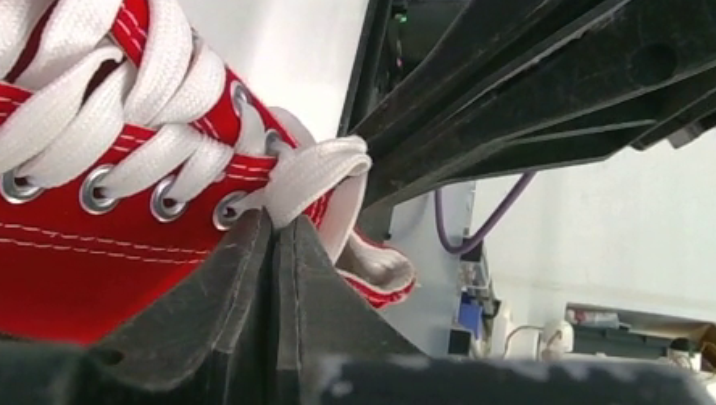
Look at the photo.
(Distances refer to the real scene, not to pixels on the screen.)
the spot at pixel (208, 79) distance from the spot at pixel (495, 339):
1047 mm
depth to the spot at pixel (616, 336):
2357 mm
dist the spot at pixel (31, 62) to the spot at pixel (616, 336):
2454 mm
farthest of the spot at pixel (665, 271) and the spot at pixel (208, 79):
the spot at pixel (665, 271)
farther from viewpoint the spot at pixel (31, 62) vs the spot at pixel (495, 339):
the spot at pixel (495, 339)
